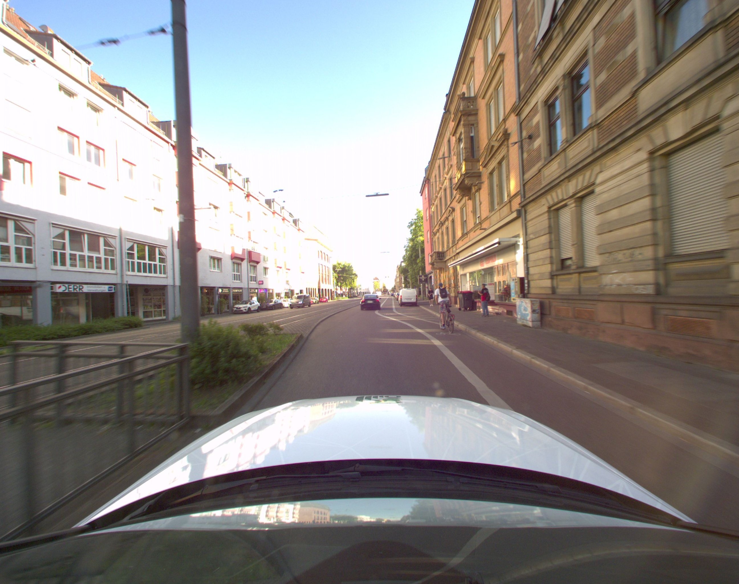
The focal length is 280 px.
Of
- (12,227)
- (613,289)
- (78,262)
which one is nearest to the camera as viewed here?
(613,289)

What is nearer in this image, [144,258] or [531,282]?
[531,282]

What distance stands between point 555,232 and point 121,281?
2643cm

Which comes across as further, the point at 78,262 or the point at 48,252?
the point at 78,262

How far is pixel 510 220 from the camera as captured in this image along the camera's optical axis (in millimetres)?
12107

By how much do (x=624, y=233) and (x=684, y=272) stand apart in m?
1.53

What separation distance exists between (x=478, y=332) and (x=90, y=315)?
1072 inches

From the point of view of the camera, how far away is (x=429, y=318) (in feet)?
54.0

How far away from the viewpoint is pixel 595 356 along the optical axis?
18.5 ft

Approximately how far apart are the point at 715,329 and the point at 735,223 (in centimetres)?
174

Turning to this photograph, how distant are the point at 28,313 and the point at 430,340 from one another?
86.2ft

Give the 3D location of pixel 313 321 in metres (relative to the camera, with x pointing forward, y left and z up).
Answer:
(15.33, 3.41, -1.71)

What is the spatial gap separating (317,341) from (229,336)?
455 centimetres

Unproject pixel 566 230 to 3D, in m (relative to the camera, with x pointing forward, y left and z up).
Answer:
(9.00, -6.26, 1.92)

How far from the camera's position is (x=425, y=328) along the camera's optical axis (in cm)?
1237

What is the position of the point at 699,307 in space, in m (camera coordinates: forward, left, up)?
(4.89, -5.75, -0.30)

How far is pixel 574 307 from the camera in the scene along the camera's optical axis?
830cm

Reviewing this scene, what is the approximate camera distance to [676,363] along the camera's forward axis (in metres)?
4.86

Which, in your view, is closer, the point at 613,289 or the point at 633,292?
the point at 633,292

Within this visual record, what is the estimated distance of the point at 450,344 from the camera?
329 inches

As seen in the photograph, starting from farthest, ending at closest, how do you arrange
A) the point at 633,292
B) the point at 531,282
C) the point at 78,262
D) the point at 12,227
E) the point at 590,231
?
the point at 78,262 > the point at 12,227 > the point at 531,282 > the point at 590,231 > the point at 633,292

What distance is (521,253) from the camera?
1148cm

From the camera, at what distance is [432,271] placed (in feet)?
116
